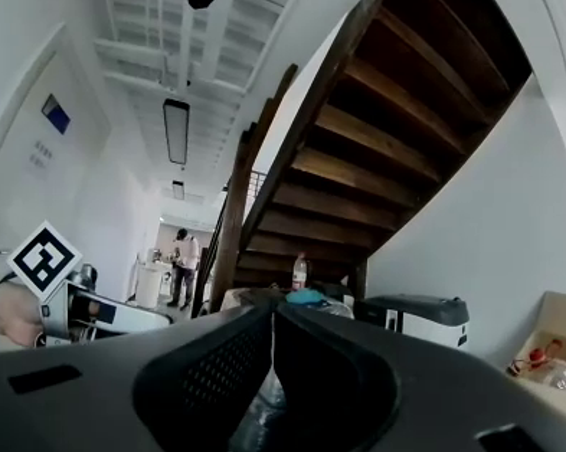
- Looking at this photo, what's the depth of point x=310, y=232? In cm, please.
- 171.7 cm
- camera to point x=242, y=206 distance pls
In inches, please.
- 69.1 in
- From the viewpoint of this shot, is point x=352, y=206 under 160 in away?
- Yes
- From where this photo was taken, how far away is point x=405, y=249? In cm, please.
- 173.1 cm
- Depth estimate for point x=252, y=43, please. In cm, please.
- 115.8 cm
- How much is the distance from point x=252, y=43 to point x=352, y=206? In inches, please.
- 54.0 in
